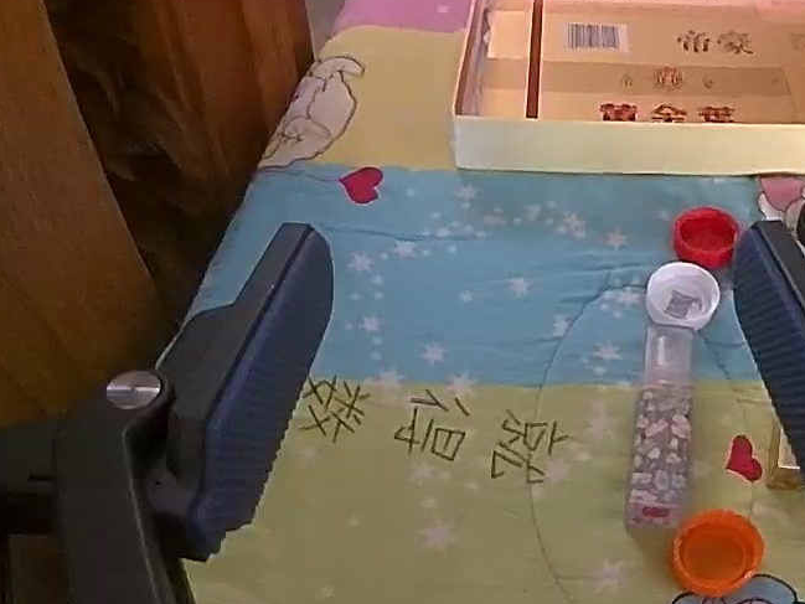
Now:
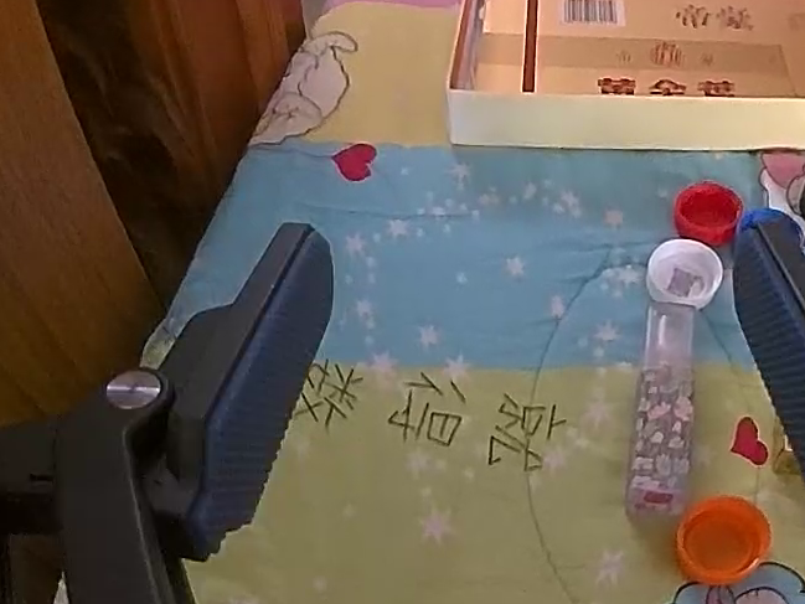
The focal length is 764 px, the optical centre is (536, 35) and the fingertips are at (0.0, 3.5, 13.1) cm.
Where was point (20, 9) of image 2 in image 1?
[30, 22]
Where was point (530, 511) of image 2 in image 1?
[532, 522]
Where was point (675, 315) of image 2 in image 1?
[673, 336]
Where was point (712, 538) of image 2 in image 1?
[707, 550]
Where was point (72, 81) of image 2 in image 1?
[83, 96]
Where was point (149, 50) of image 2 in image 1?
[158, 66]
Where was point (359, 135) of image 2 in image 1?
[366, 158]
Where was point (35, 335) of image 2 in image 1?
[41, 341]
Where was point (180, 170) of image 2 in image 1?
[188, 182]
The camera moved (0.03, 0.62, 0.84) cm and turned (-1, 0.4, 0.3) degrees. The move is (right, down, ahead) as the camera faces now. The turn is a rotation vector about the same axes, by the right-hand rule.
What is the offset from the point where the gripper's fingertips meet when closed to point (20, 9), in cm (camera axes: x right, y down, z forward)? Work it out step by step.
In image 1: (30, 22)
Lens distortion: too large to triangulate
Estimated depth ≈ 21.4 cm
Right of the camera ≈ -17.4 cm
Down from the camera ≈ -0.9 cm
From the fingertips = (right, down, depth) − fingertips = (-17.4, -0.9, 21.4) − (0.0, 3.5, 13.1) = (-17.4, -4.4, 8.3) cm
Between the fingers? no
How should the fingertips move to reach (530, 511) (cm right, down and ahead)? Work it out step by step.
In image 1: (532, 522)
Lens distortion: too large to triangulate
Estimated depth ≈ 21.4 cm
Right of the camera ≈ -0.2 cm
Down from the camera ≈ 15.5 cm
From the fingertips = (right, down, depth) − fingertips = (-0.2, 15.5, 21.4) − (0.0, 3.5, 13.1) = (-0.2, 12.0, 8.3) cm
Between the fingers? no
